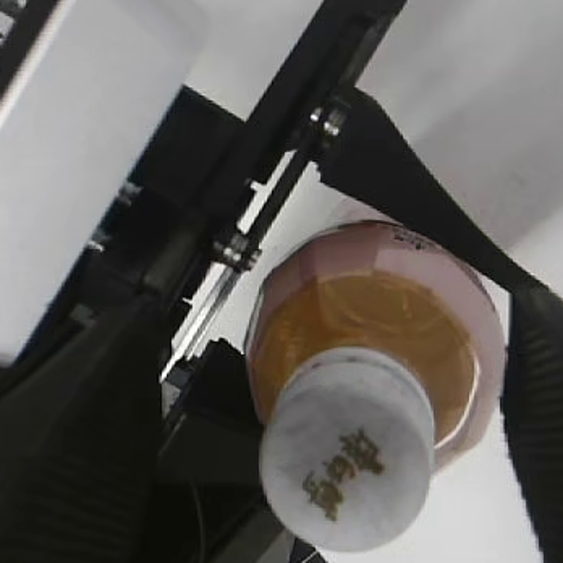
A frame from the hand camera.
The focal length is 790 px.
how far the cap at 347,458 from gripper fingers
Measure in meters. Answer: 0.02 m.
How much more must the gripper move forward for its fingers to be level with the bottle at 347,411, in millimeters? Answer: 6 mm.
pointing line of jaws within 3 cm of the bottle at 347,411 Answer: Yes.
